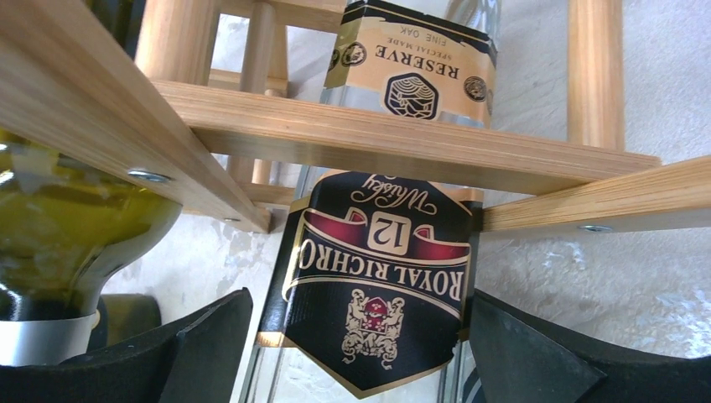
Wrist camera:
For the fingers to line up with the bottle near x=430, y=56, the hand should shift 26 mm right.
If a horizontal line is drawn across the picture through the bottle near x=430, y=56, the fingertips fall below it.
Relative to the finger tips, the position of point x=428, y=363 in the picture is lower.
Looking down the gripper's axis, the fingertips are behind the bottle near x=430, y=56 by 38 mm.
